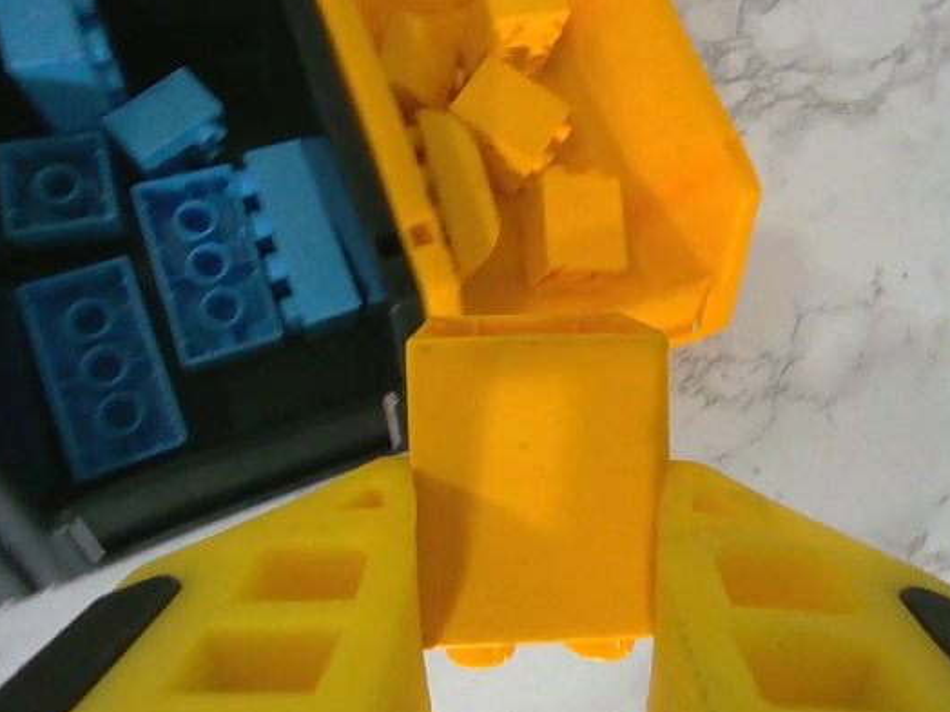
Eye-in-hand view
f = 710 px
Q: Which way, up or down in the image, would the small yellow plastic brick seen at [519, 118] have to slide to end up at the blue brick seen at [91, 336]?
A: down
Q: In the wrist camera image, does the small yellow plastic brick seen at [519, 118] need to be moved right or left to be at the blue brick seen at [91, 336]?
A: left
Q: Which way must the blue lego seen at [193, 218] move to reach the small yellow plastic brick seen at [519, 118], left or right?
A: right
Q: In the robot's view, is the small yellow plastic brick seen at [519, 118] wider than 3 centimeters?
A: yes
